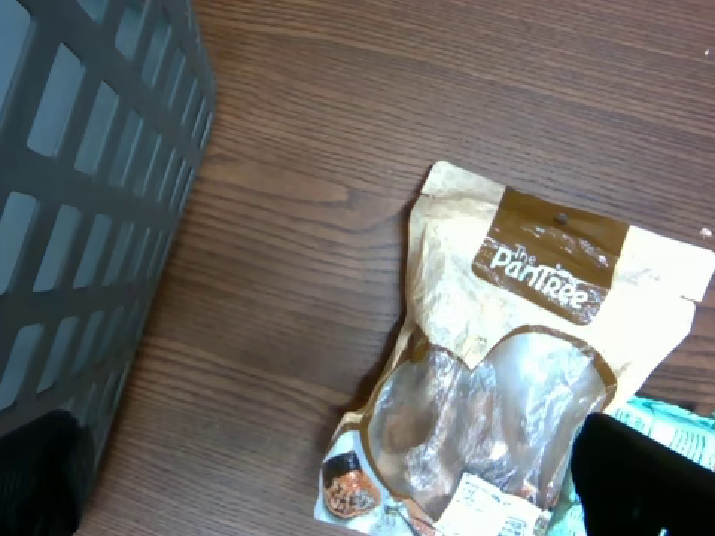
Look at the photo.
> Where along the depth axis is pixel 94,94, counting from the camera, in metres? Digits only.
0.147
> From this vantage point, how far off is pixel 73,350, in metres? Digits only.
0.192
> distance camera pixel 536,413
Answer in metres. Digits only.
0.271
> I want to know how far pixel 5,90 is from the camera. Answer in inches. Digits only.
4.2
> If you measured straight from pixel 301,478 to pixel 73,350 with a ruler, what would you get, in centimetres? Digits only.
16.5
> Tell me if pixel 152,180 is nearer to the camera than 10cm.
No
